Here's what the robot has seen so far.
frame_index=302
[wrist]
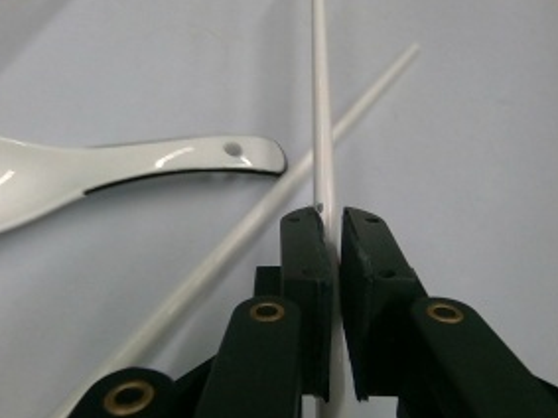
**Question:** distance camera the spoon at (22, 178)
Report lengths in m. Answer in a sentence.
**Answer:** In camera coordinates, the spoon at (22, 178) has a depth of 0.146 meters.

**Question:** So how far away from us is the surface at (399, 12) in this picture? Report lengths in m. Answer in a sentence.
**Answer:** Looking through the camera, the surface at (399, 12) is about 0.216 meters away.

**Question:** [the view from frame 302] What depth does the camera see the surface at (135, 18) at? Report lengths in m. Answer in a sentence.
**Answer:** The depth of the surface at (135, 18) is 0.202 meters.

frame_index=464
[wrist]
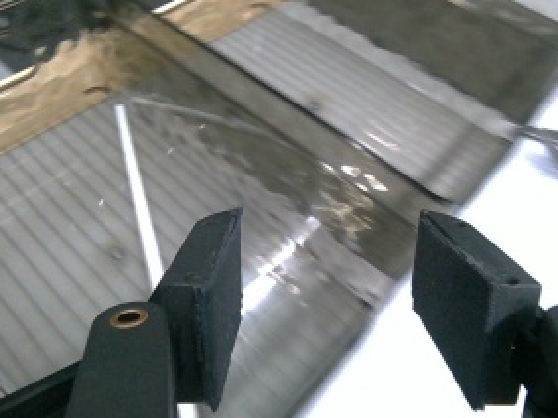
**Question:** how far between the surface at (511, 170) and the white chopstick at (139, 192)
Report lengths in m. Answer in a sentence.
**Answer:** From the surface at (511, 170) to the white chopstick at (139, 192) it is 0.251 meters.

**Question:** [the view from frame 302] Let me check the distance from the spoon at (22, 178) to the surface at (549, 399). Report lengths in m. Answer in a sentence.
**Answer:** The straight-line distance between the spoon at (22, 178) and the surface at (549, 399) is 0.156 meters.

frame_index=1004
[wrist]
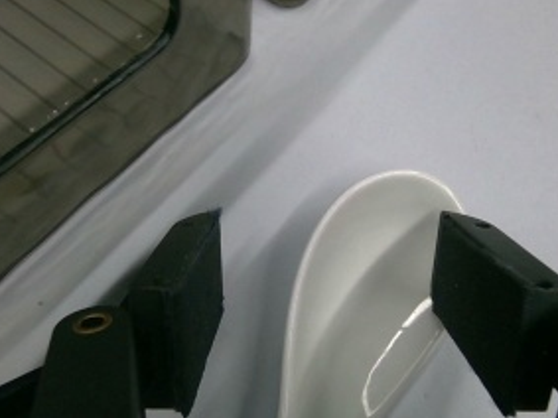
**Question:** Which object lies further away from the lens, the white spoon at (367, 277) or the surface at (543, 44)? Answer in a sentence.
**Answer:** Ranking the white spoon at (367, 277) and the surface at (543, 44) by depth, the farther comes out as the surface at (543, 44).

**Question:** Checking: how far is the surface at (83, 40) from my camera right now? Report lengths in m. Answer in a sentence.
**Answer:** The surface at (83, 40) sits 0.142 meters from the camera.

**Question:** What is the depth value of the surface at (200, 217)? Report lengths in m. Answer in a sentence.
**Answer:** The surface at (200, 217) appears at a camera distance of 0.093 meters.

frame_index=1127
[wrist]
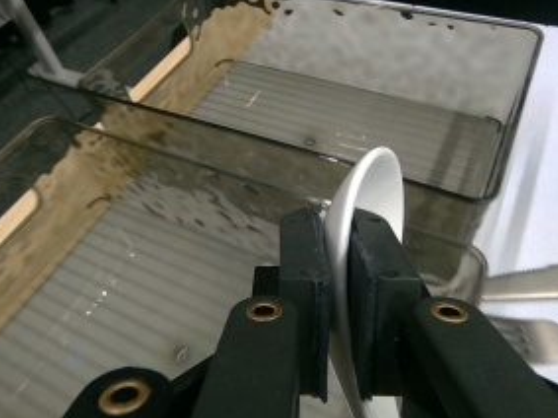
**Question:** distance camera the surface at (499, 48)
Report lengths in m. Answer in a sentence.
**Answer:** Seen from the camera, the surface at (499, 48) lies at a depth of 0.281 meters.

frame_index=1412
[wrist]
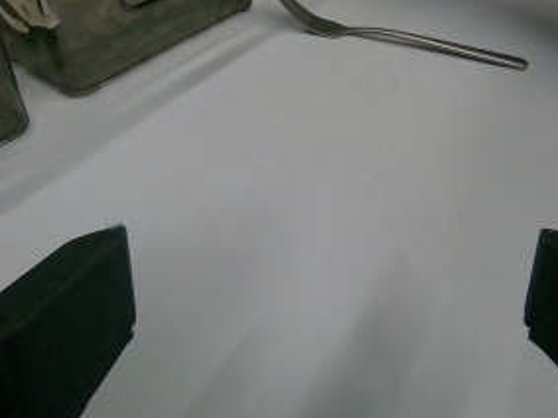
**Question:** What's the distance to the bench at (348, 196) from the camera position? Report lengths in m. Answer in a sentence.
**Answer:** The range from the camera to the bench at (348, 196) is 0.195 meters.

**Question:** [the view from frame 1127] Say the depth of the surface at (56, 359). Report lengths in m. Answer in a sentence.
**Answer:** Looking through the camera, the surface at (56, 359) is about 0.248 meters away.

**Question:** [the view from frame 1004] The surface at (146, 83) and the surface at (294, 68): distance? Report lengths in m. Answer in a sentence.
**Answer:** The distance from the surface at (146, 83) to the surface at (294, 68) is 0.058 meters.

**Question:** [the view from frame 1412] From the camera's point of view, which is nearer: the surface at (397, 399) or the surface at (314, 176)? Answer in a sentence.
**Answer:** Of the two, the surface at (397, 399) and the surface at (314, 176), the one nearest the camera is the surface at (397, 399).

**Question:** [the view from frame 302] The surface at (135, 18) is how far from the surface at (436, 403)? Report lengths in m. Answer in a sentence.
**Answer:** The distance from the surface at (436, 403) to the surface at (135, 18) is 0.204 meters.

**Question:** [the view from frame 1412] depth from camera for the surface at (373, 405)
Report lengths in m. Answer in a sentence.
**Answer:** The surface at (373, 405) lies at roughly 0.135 meters from the camera.

